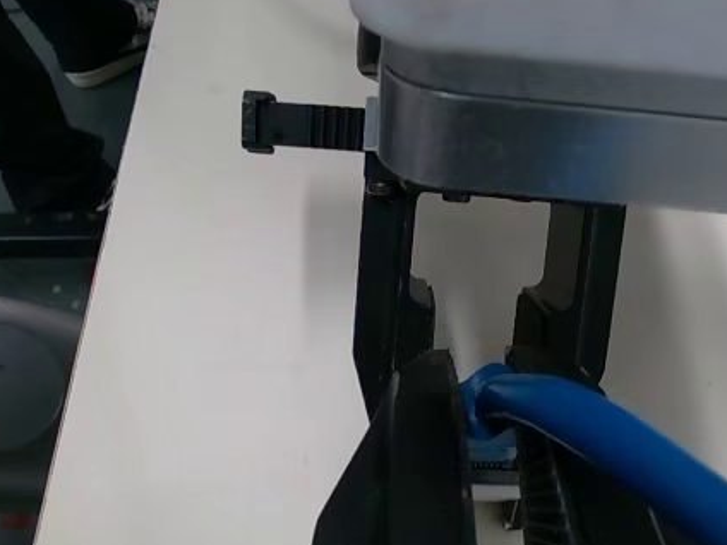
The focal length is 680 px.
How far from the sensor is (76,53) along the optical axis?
108.3cm

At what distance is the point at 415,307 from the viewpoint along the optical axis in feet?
0.423

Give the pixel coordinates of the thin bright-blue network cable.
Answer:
[695,499]

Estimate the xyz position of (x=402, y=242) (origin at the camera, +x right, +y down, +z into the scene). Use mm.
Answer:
(7, -5, 126)

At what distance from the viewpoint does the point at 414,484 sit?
64mm

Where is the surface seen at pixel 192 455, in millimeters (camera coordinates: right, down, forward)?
(-41, 45, 165)

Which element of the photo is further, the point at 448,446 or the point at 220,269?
the point at 220,269

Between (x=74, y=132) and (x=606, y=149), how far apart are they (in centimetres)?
100.3

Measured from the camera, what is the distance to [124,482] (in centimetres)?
16.5

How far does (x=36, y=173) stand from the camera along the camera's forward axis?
941 millimetres

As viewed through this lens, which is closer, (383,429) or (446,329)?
(383,429)

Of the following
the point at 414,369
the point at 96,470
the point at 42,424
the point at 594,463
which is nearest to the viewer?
the point at 594,463

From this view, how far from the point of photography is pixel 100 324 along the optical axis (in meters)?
0.182

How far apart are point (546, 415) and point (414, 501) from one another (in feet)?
0.052

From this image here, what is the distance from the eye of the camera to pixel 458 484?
0.211 feet

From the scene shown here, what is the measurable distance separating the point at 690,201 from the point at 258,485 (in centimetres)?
12.5

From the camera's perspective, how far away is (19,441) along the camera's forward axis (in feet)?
0.946

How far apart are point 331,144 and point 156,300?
75 millimetres
